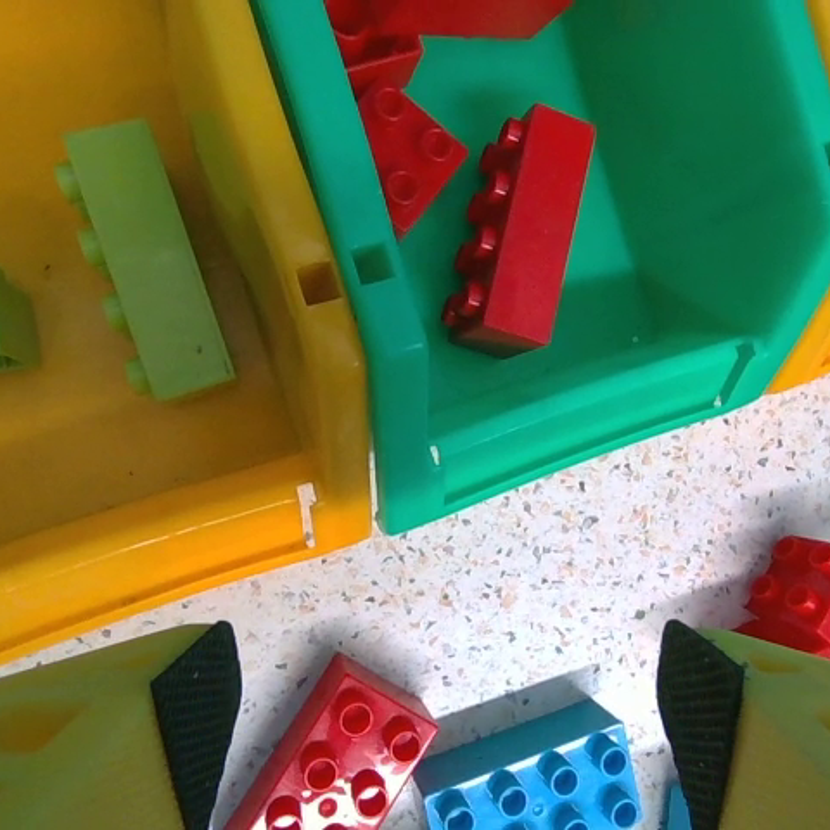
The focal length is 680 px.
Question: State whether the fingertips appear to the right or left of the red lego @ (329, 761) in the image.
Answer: right

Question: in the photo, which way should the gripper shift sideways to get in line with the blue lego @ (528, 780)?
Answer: right

